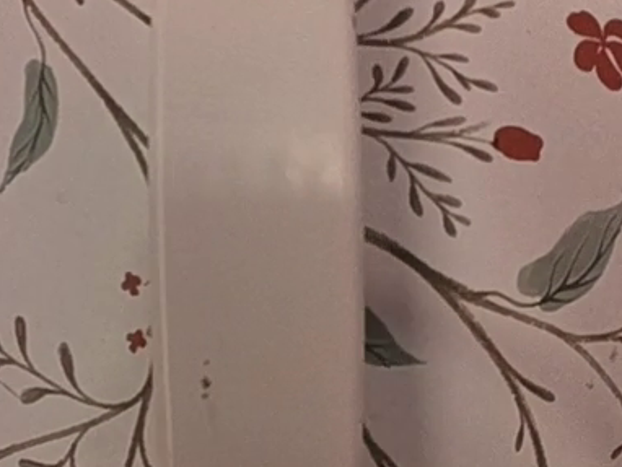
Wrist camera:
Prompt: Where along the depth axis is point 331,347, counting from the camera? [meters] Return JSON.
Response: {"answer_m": 0.070}

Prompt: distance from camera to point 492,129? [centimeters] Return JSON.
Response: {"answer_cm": 9.7}

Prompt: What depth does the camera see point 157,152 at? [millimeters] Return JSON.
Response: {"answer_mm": 70}

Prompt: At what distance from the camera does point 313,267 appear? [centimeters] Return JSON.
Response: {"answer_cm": 7.1}

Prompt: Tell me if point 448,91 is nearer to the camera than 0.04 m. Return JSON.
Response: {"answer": false}

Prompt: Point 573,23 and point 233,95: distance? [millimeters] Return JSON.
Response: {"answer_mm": 72}

